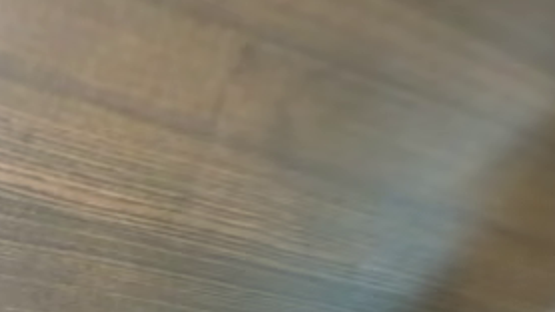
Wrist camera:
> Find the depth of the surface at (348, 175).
About 0.344 metres.
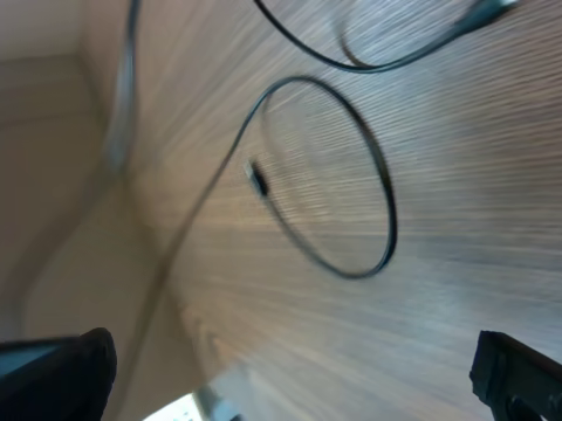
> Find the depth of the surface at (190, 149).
About 0.465 metres.
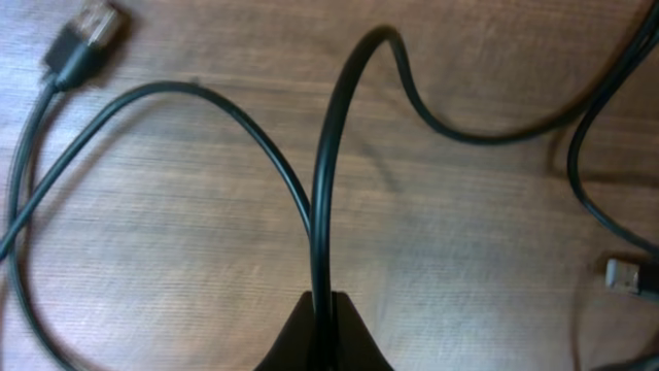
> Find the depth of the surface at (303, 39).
About 0.122 metres.
